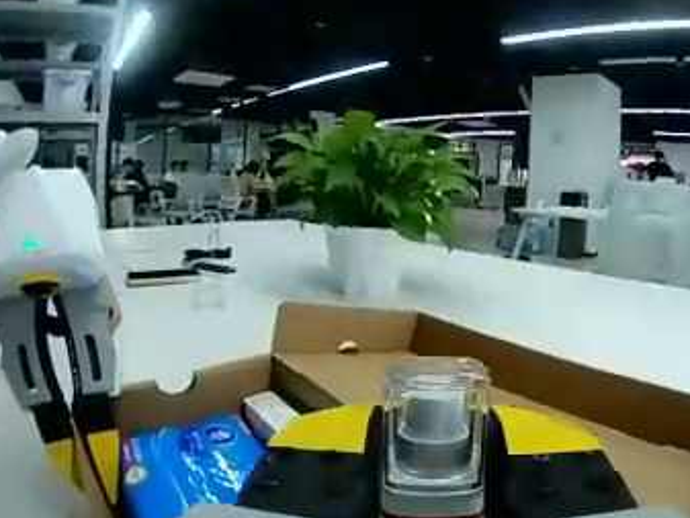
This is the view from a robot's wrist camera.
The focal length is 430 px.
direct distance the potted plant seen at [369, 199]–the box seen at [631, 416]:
56.2cm
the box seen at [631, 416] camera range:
24.0cm
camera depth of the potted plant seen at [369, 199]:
73.4cm
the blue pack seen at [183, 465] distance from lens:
22.1cm
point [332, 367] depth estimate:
31.3cm
